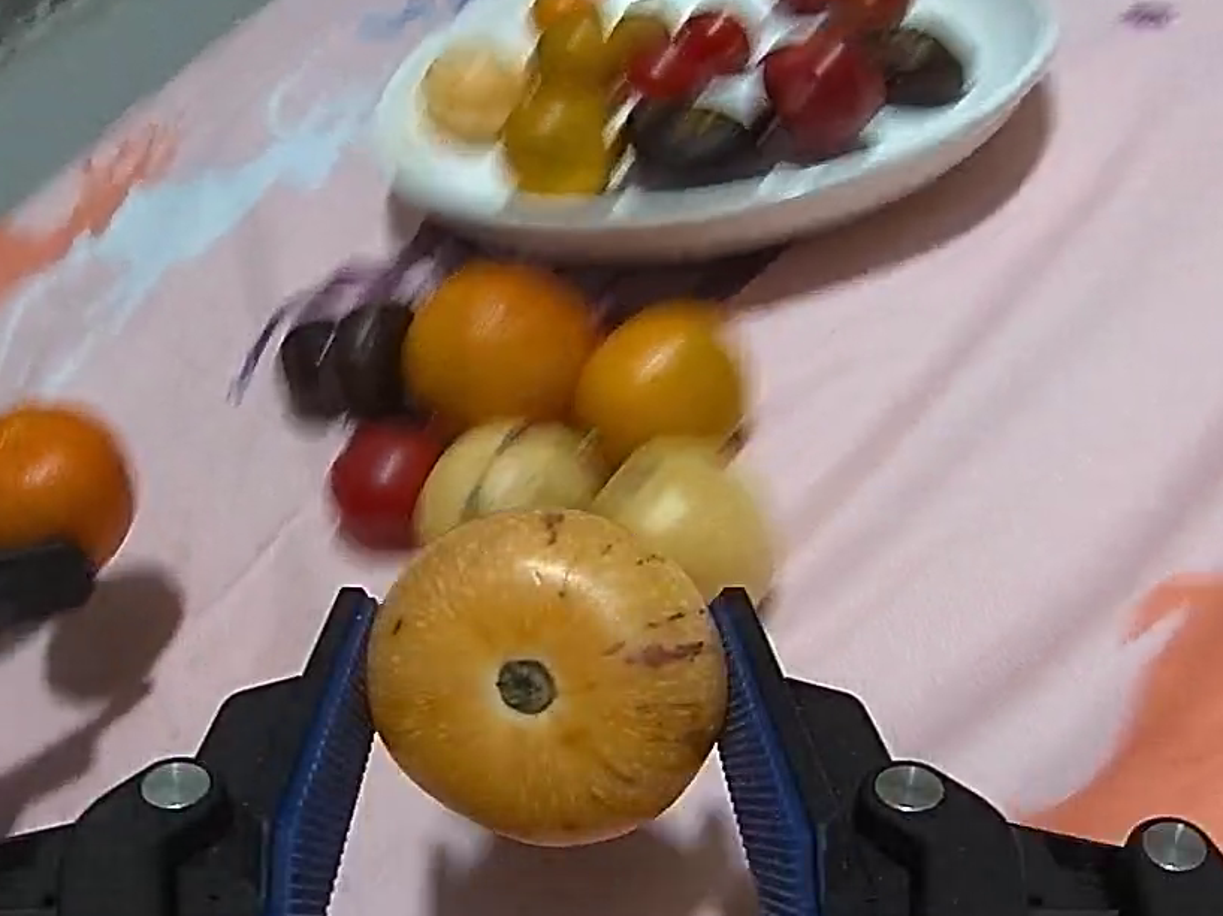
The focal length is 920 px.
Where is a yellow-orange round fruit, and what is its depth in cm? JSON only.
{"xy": [544, 667], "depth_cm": 10.0}
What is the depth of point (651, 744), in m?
0.10
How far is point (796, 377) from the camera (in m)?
0.23
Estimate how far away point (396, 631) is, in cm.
10.6
